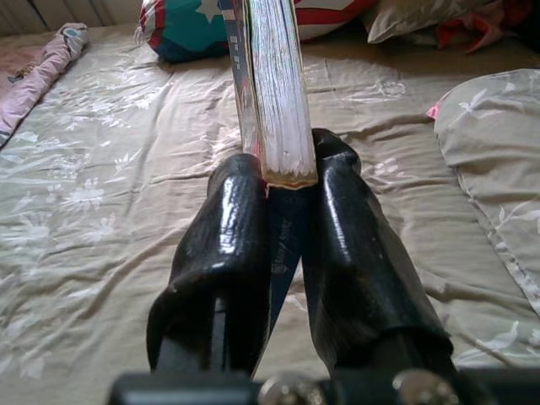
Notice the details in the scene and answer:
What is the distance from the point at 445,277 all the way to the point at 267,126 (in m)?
0.438

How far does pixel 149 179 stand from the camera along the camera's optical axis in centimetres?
64.4

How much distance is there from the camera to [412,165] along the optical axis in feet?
1.941

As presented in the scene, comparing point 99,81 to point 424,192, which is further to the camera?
point 99,81

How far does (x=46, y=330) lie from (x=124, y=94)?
64.7 centimetres

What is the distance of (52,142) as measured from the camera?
77.5 centimetres

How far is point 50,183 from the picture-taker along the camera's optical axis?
2.185 ft

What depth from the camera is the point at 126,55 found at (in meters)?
1.082

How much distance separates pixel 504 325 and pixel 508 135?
0.260m

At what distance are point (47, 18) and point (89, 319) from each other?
1.340 metres

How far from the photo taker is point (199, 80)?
0.900 metres

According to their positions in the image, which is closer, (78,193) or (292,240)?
(292,240)

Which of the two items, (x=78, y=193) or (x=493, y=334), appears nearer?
(x=493, y=334)

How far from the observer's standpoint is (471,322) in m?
0.385

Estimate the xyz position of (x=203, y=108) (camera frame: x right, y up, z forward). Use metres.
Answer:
(-0.153, 0.217, 0.805)

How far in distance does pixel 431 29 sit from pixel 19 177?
1015 millimetres

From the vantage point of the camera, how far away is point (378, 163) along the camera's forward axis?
60.8 cm

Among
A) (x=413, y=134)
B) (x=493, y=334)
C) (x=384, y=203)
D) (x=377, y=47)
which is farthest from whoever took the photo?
(x=377, y=47)

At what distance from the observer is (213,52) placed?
3.206 feet

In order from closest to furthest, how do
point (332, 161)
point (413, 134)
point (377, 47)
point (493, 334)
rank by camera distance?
point (332, 161) < point (493, 334) < point (413, 134) < point (377, 47)

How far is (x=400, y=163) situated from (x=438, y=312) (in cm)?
28.3

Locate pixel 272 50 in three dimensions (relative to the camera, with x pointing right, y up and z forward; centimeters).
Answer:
(0.1, 3.8, 8.6)

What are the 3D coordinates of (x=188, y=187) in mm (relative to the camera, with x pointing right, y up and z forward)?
(-144, 21, 616)
